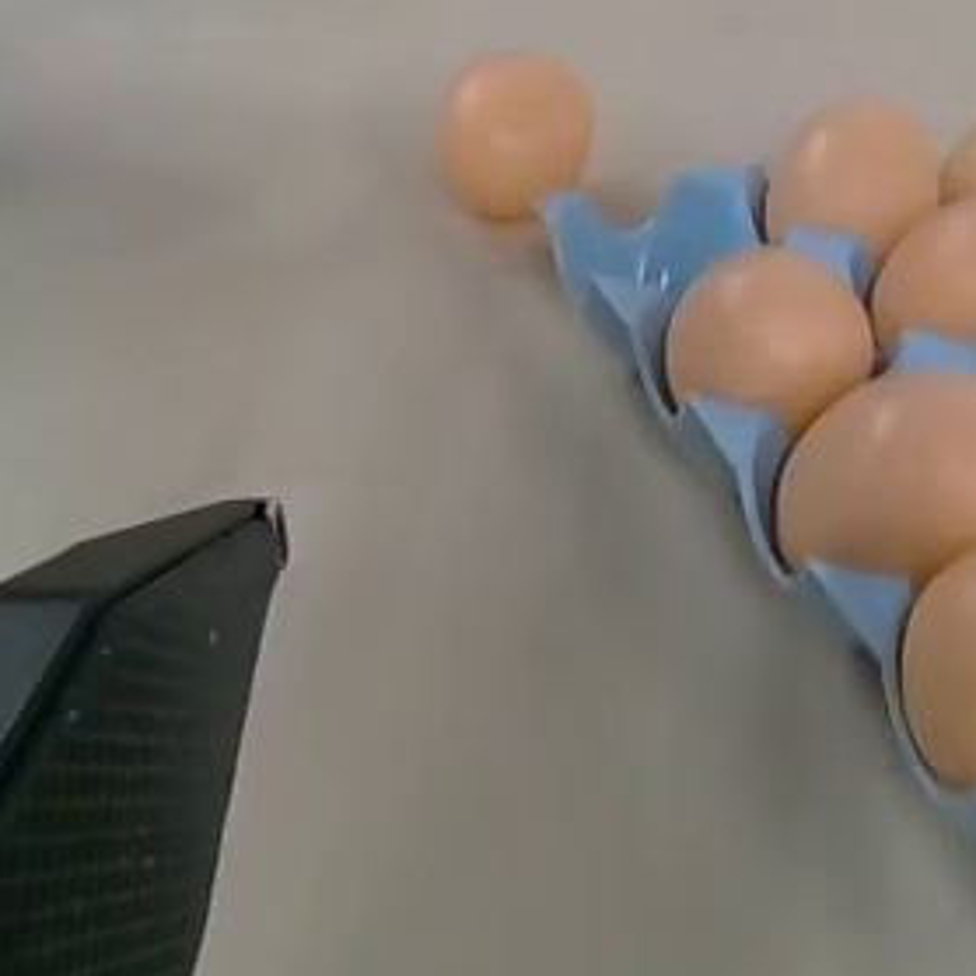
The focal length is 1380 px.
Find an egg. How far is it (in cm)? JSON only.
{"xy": [512, 134], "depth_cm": 34.1}
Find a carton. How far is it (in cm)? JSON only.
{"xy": [645, 253], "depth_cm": 31.8}
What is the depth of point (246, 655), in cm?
9.6
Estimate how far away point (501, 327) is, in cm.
34.3
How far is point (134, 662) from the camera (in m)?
0.076
